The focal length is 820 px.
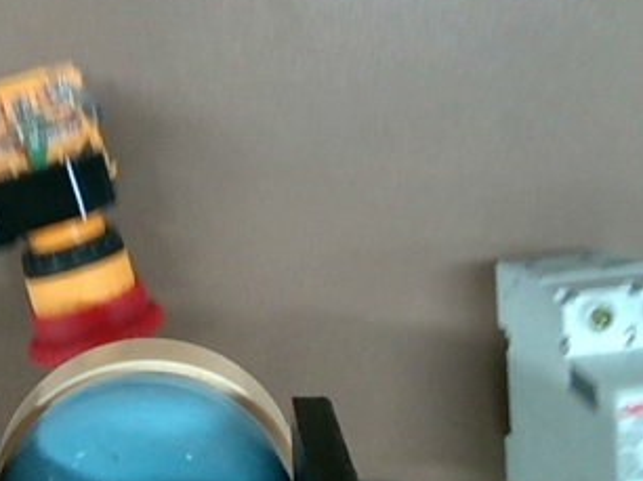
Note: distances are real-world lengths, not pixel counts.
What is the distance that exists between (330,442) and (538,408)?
4.67 inches

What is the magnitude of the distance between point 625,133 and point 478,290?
2.58 inches

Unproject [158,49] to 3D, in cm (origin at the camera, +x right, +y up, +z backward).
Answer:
(-4.7, 5.5, -22.6)

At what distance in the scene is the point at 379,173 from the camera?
0.248 m

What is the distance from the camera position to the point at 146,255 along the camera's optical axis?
0.239 meters

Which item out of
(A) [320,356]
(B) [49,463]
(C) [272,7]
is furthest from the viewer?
(A) [320,356]

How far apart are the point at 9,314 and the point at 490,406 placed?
151 mm

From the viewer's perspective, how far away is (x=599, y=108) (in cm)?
25.8

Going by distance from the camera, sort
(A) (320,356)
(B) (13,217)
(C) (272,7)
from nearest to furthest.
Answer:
(B) (13,217) → (C) (272,7) → (A) (320,356)

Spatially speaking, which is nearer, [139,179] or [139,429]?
[139,429]

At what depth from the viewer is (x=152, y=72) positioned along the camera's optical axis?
227mm

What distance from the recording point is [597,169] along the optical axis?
262mm

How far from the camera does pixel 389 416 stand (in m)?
0.266

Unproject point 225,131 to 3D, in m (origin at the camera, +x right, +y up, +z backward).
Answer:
(-0.028, 0.032, -0.236)

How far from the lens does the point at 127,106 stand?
228 mm

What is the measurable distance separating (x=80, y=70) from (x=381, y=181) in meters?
0.095

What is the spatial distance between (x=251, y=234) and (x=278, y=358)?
0.040 meters

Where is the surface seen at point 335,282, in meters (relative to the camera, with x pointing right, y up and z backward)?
(0.003, -0.012, -0.253)

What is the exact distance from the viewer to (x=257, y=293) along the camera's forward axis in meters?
0.249

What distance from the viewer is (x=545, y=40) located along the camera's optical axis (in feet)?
0.818

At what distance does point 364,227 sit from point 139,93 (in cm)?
7.8

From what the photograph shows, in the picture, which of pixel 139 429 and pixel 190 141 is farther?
pixel 190 141

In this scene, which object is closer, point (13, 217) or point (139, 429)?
point (139, 429)
